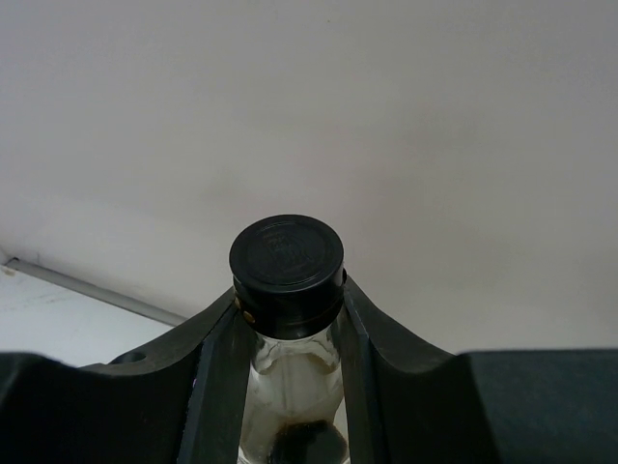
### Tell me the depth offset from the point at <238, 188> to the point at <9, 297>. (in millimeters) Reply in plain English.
With the point at <238, 188> set to zero depth, the point at <9, 297> sits at 303 mm.

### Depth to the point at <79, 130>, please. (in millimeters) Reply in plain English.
The z-distance from the camera to the point at <79, 130> is 426 mm.

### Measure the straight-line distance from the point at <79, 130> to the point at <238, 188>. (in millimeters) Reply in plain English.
distance from the point at <79, 130> to the point at <238, 188> is roughly 202 mm

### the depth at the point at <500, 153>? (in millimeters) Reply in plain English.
The image puts the point at <500, 153> at a depth of 267 mm.

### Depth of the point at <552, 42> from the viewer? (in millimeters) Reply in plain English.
From the lens, the point at <552, 42> is about 215 mm away.

